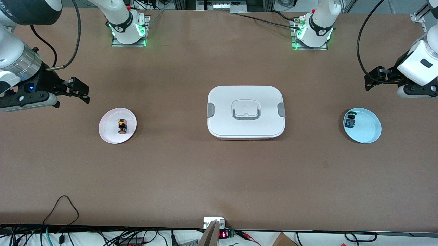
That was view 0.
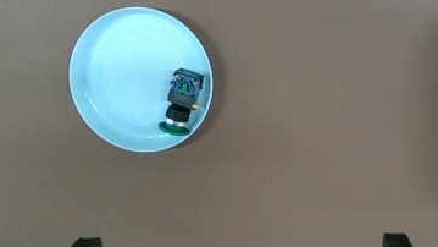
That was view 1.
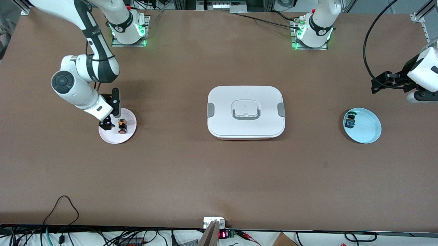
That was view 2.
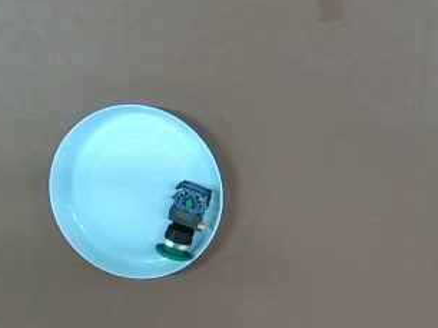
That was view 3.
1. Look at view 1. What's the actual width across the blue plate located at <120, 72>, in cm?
roughly 18.6 cm
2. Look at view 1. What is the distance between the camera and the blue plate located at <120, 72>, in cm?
roughly 60.8 cm
